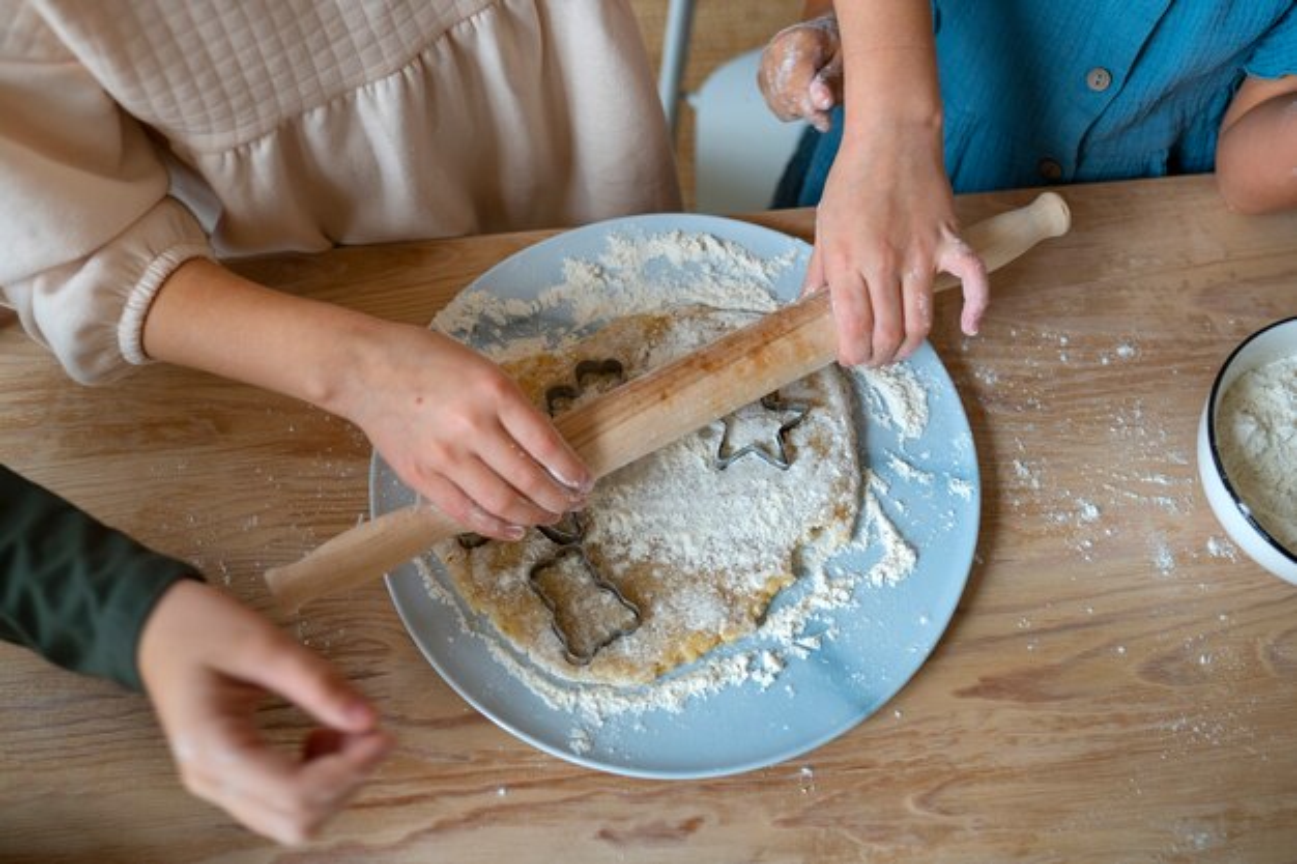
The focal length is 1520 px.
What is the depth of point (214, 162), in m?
0.774
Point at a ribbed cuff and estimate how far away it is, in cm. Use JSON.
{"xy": [148, 295], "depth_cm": 73.2}
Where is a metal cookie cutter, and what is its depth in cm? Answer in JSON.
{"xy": [574, 612], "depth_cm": 73.8}
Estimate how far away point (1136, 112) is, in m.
0.951
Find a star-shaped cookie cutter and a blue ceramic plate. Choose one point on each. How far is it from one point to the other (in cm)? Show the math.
Star-shaped cookie cutter: at (757, 446), depth ~ 78.1 cm
Blue ceramic plate: at (802, 680), depth ~ 73.2 cm
Offset in the image plane ~ 11.4 cm
Depth offset = 78.1 - 73.2 = 4.9 cm
Straight-line distance = sqrt(offset in the image plane**2 + depth offset**2) = sqrt(11.4**2 + 4.9**2) = 12.4 cm
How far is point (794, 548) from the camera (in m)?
0.763
